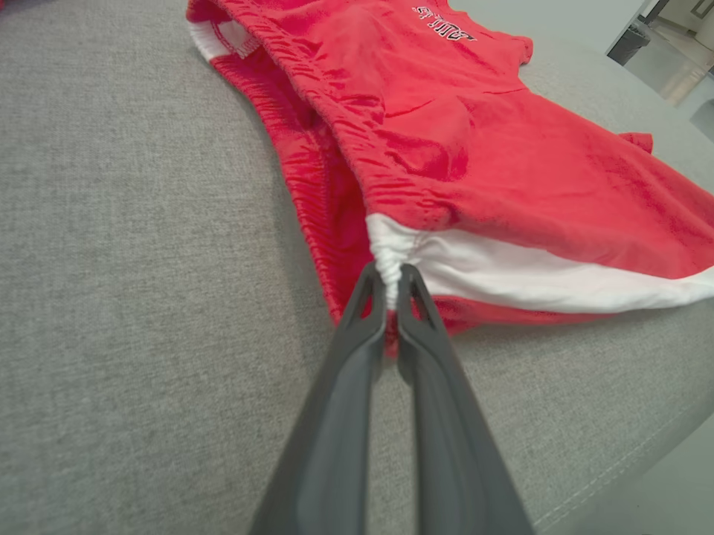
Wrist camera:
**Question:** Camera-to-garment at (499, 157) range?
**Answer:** 0.216m, roughly.

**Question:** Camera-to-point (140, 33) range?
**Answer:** 0.181m, roughly.

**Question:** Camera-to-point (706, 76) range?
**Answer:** 2.897m, roughly.

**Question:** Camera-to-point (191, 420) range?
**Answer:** 0.109m, roughly.

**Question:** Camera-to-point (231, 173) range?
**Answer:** 0.151m, roughly.

